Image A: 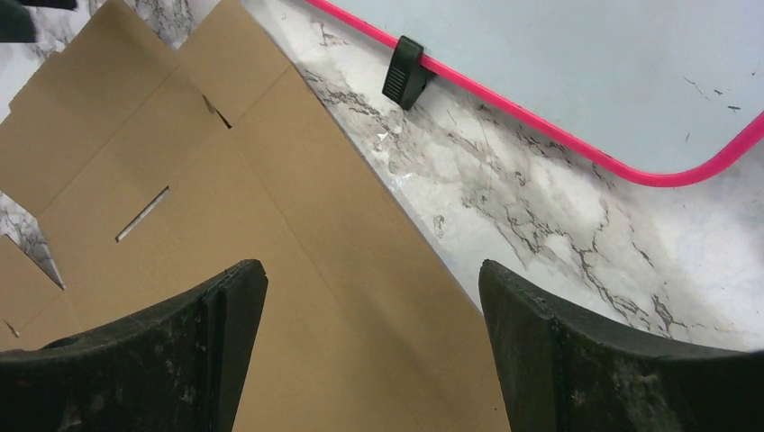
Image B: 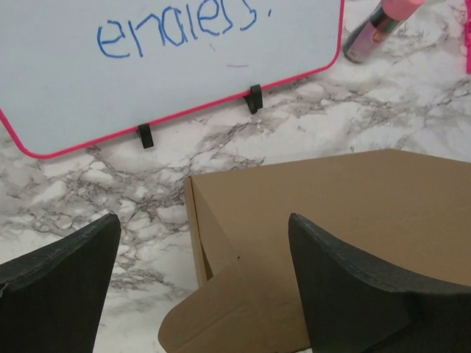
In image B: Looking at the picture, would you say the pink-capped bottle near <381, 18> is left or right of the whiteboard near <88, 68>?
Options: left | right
right
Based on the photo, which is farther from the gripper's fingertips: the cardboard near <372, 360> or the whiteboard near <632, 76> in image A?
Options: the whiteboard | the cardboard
the whiteboard
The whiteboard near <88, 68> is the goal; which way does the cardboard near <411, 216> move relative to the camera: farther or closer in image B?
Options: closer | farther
farther
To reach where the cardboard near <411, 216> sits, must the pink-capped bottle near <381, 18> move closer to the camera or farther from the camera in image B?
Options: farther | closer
closer
